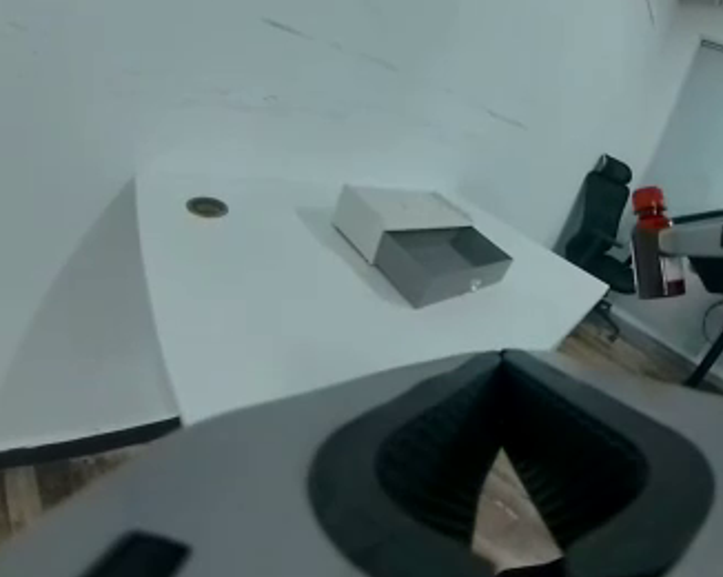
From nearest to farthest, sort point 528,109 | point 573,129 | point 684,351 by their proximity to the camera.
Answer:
point 528,109 < point 573,129 < point 684,351

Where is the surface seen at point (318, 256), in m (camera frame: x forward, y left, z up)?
(0.498, 0.061, 0.044)

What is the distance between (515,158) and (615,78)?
84.0 cm

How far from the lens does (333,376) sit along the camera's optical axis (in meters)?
0.340

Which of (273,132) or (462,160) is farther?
(462,160)

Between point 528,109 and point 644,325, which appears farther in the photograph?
point 644,325

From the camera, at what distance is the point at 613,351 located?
62.44 inches

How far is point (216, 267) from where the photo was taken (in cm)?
42.2

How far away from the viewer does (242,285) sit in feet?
1.354

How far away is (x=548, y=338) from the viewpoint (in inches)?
17.61

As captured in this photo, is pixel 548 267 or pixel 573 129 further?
pixel 573 129

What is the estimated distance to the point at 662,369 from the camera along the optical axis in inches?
58.90

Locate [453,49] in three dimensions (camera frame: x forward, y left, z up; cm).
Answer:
(63.5, -17.9, 55.2)

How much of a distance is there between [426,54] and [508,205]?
2.575 ft

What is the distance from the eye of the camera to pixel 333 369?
347mm

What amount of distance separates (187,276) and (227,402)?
16.8 cm

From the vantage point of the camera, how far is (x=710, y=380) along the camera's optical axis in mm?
1416

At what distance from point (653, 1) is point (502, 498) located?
233.0cm

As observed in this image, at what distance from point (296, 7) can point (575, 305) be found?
73.0 centimetres

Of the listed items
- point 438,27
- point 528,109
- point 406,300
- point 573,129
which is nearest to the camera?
point 406,300

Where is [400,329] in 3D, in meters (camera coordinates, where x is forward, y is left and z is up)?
(0.411, -0.044, -0.049)

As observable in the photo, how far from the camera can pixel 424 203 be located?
0.622 m

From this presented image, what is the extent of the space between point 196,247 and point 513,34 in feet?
2.939
